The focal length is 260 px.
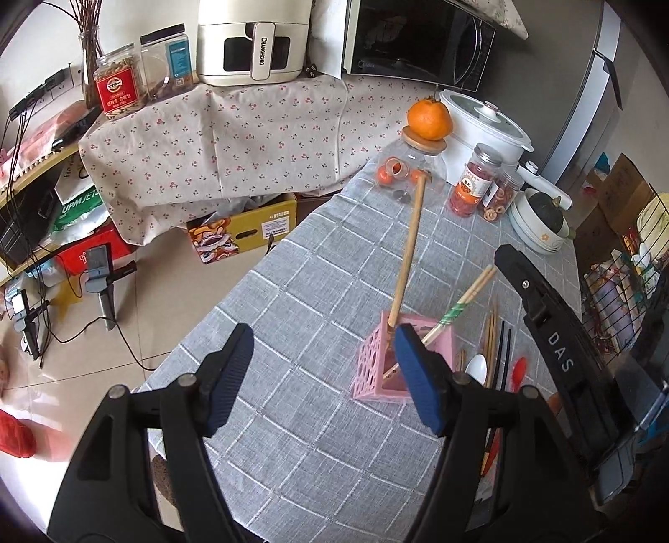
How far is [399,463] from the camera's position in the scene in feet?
0.716

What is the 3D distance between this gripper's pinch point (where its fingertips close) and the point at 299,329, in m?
0.183

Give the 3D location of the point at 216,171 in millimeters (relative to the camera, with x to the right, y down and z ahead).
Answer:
(-230, -198, 500)

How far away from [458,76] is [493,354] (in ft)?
2.219

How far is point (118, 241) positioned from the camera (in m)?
0.565

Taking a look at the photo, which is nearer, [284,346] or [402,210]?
[284,346]

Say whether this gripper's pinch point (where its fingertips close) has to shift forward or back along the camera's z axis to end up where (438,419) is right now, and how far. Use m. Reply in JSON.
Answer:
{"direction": "back", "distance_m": 0.067}

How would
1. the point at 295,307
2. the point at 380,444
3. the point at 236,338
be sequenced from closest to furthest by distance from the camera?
the point at 236,338 < the point at 380,444 < the point at 295,307

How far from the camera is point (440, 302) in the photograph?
1.128ft

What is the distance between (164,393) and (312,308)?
26.1 cm

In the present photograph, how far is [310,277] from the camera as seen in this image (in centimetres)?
34.8

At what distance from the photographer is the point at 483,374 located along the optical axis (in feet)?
0.885

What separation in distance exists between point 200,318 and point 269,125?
0.471 meters

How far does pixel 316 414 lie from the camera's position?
24.9 cm

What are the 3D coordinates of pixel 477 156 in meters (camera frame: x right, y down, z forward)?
(0.268, -0.186, 0.360)

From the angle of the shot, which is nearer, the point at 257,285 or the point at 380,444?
the point at 380,444

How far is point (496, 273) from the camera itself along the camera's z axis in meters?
0.384

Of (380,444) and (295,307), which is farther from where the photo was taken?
(295,307)

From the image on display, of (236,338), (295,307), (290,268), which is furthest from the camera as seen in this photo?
(290,268)

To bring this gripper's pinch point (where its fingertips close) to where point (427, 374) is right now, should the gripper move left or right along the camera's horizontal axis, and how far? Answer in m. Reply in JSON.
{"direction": "right", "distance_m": 0.038}

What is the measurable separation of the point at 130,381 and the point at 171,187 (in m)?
0.470

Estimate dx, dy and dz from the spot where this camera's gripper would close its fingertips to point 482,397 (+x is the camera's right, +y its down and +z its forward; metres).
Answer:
(0.053, 0.010, -0.066)

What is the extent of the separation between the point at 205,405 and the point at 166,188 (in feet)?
1.786

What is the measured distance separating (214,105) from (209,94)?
0.027m

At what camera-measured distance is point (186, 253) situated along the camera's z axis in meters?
0.649

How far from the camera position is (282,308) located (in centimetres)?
31.8

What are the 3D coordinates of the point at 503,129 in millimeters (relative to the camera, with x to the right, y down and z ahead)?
(374, -277, 380)
